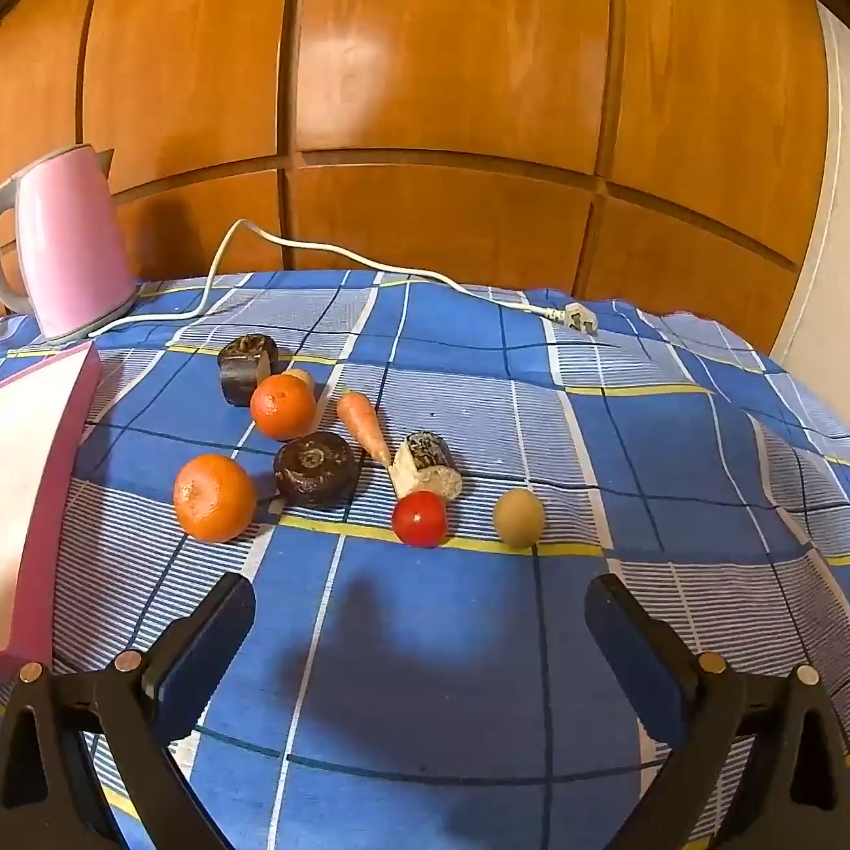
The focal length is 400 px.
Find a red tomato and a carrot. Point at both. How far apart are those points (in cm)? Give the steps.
Red tomato: pixel (418, 518), depth ~ 17.4 cm
Carrot: pixel (356, 411), depth ~ 23.7 cm
Gap in the image plane ~ 6.5 cm
Depth gap = 23.7 - 17.4 = 6.3 cm
Straight-line distance = sqrt(gap in the image plane**2 + depth gap**2) = sqrt(6.5**2 + 6.3**2) = 9.1 cm
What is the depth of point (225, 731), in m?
0.110
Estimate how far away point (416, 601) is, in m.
0.164
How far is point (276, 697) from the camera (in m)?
0.125
